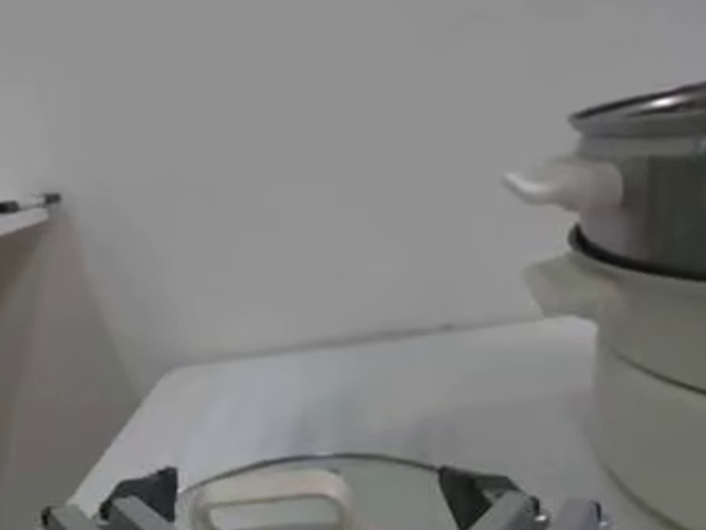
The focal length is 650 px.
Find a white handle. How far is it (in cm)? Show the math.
Location: (576, 183)
Edge pixels: (504, 184), (621, 184)
Apparent span = 621 - 504 = 117 px
Actual span ≈ 6.0 cm
Depth = focal length · actual span / apparent span = 650 · 6.0 / 117 = 33.3 cm
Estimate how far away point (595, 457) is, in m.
0.428
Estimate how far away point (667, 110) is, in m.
0.422
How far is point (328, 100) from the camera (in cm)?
66.0
